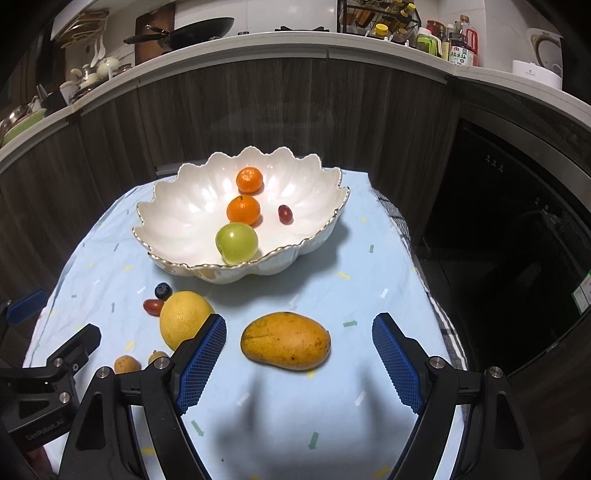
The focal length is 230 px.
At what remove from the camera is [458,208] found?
535mm

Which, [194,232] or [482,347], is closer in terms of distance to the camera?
[194,232]

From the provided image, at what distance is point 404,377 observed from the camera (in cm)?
7.2

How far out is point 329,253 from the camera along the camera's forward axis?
278 millimetres

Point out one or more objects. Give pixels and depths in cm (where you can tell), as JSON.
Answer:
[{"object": "green apple", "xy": [236, 243], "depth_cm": 23.1}, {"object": "white scalloped bowl", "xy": [177, 236], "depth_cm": 28.8}, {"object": "dark appliance", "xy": [517, 240]}, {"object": "yellow grapefruit", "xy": [183, 318], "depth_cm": 16.1}, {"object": "mango", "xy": [285, 340], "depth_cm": 16.7}]

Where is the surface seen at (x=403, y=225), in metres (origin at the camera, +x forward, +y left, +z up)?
(0.327, -0.163, 0.046)

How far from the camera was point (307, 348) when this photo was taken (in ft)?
0.53

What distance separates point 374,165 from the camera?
0.65 metres

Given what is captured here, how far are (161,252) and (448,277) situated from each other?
734 mm

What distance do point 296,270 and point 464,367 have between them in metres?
0.22

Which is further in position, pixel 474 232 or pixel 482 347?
pixel 474 232

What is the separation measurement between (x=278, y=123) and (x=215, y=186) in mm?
337

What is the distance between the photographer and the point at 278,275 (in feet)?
0.83

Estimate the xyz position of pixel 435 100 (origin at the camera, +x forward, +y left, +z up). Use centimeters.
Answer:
(46.1, -40.0, 45.1)

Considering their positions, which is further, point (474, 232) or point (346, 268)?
point (474, 232)

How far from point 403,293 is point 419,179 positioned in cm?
59.9

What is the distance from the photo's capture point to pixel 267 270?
20.7 cm

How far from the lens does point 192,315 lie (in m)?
0.17
